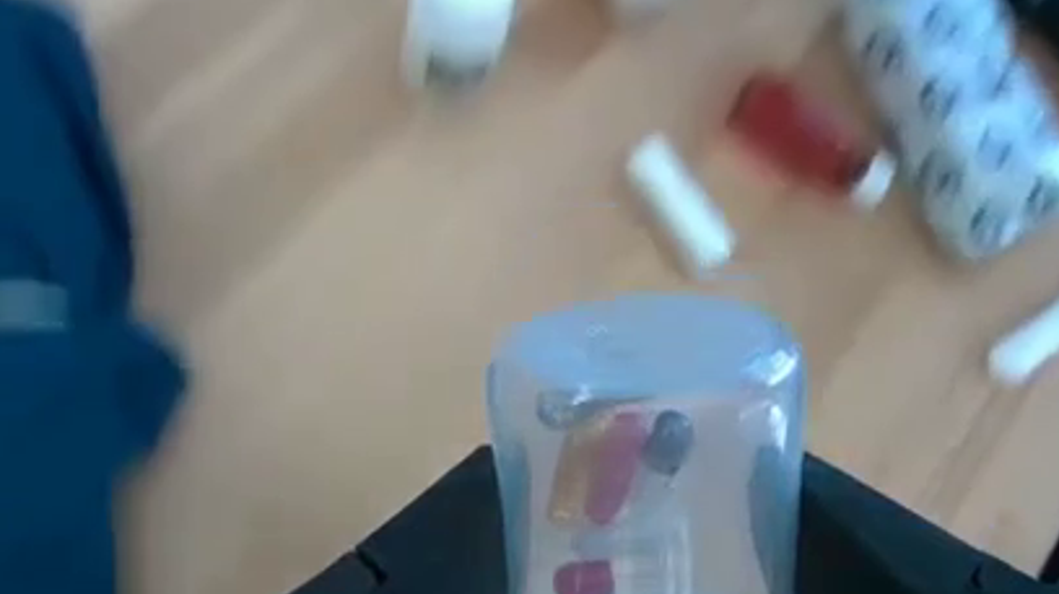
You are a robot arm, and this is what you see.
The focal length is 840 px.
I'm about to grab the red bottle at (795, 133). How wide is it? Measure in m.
about 0.040 metres
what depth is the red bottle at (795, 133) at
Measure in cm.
about 51.2 centimetres
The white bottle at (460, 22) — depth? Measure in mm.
about 395 millimetres
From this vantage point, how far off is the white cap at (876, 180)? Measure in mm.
about 514 millimetres
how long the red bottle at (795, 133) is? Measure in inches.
about 4.2 inches
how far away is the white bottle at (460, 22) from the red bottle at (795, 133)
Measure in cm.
about 22.7 centimetres
